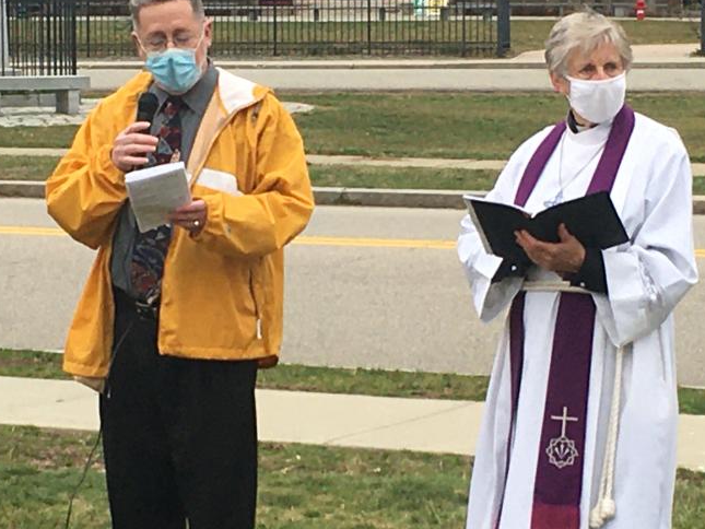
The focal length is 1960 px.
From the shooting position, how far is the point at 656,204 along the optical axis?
5.10 m

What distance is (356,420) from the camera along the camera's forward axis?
9057 millimetres

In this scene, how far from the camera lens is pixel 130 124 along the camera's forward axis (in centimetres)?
499

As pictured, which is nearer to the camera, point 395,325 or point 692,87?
point 395,325

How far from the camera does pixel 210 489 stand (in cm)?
506

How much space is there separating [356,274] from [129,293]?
28.7 ft

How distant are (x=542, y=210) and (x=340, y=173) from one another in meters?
14.7

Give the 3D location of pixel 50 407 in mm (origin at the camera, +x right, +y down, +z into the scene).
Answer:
(-1439, 680, 9316)

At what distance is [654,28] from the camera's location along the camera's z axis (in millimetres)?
55250

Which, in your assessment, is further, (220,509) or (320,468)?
(320,468)

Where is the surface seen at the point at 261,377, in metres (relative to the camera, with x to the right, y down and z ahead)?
(-0.47, 0.58, 10.05)

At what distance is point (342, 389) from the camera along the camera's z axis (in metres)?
9.87

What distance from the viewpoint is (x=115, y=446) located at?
513 centimetres

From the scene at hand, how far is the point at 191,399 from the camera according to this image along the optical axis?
4998 millimetres

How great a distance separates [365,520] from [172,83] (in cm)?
284

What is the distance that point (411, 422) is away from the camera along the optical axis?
9.02 m

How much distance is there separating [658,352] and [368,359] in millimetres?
5862

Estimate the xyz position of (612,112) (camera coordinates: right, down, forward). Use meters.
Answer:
(0.67, -0.39, 5.08)

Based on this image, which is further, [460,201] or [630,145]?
[460,201]

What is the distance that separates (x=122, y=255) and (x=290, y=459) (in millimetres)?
3354

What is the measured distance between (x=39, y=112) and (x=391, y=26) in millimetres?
21521

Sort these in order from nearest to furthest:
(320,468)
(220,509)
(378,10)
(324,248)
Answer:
(220,509)
(320,468)
(324,248)
(378,10)

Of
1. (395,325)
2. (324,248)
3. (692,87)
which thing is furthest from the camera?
(692,87)
